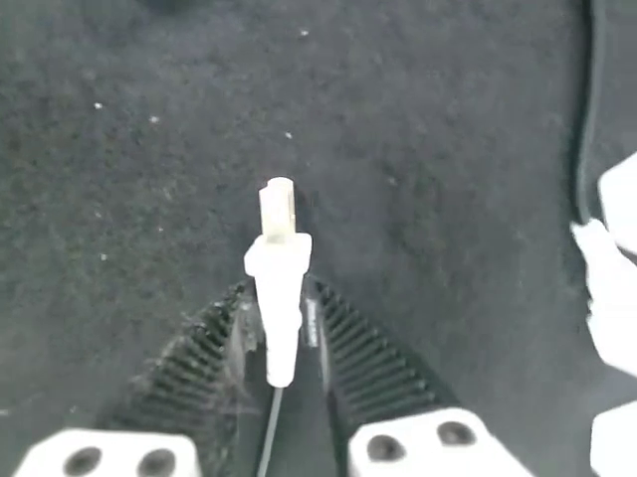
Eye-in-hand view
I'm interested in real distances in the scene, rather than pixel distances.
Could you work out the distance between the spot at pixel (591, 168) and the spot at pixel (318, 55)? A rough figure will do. Close to 0.10 metres.
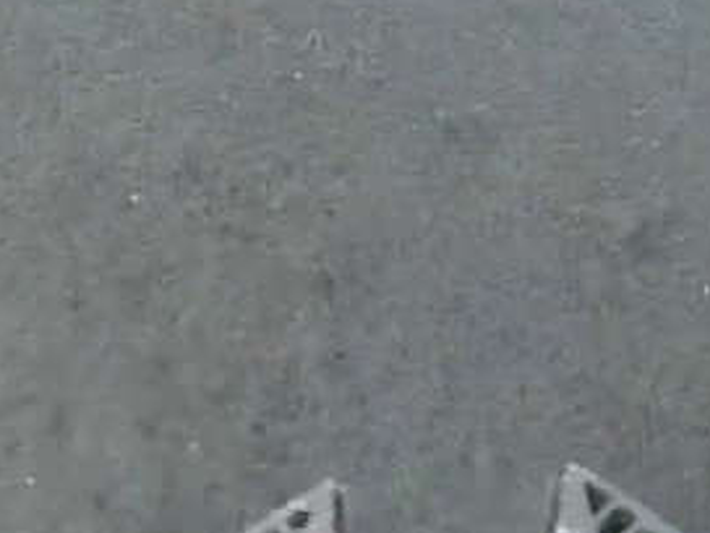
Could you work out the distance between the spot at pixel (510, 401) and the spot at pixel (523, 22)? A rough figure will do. Close to 0.10 metres.
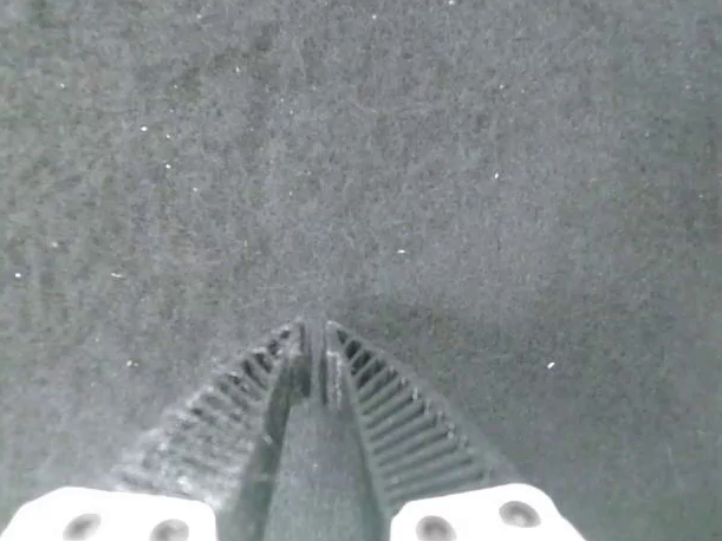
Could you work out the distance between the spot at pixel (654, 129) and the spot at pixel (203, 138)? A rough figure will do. Close to 0.12 metres.
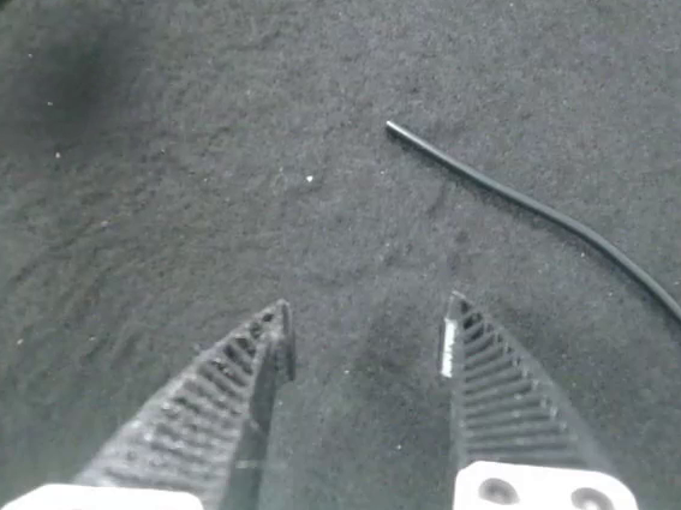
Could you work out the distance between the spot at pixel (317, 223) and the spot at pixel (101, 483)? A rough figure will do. Close to 0.09 metres.
